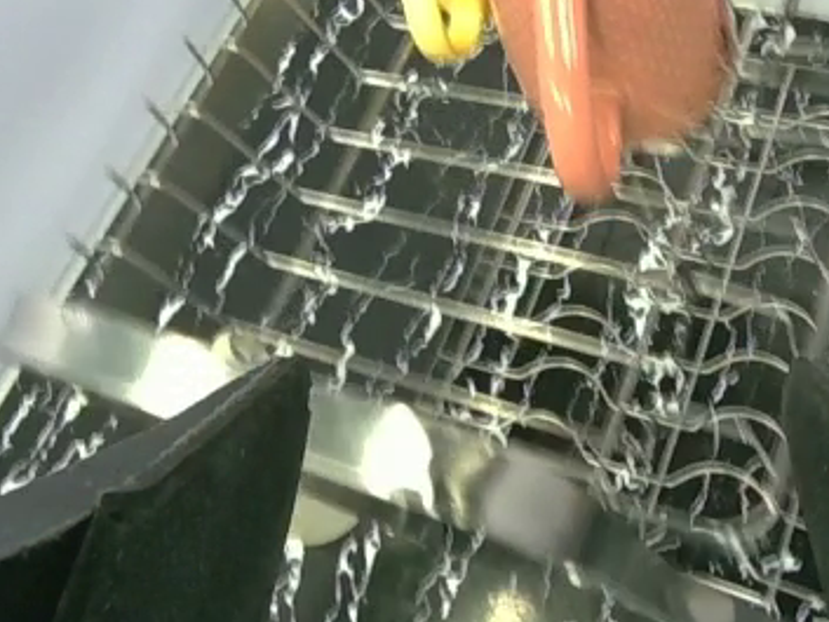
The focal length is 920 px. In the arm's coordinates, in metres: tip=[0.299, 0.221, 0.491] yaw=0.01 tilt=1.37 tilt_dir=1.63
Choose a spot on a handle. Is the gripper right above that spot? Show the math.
Handle: at (583, 120)
Where the gripper would land: (712, 603)
Offset right in the image ~ -0.008 m
Offset up in the image ~ 0.107 m
Image right, in the arm's axes = (cos(yaw), sin(yaw)) = (cos(0.01), sin(0.01)) = (1.000, 0.010)
Image up, in the arm's axes = (-sin(yaw), cos(yaw)) = (-0.010, 1.000)
Move = offset right * image right + offset up * image up = -0.008 * (1.000, 0.010) + 0.107 * (-0.010, 1.000) = (-0.009, 0.107) m
Goal = tip + move = (0.299, 0.221) + (-0.009, 0.107) = (0.290, 0.328) m
Distance to move = sqrt((-0.009)**2 + 0.107**2) = 0.107 m
Lined up (within 0.02 m)? 0.107 >= 0.02, so no
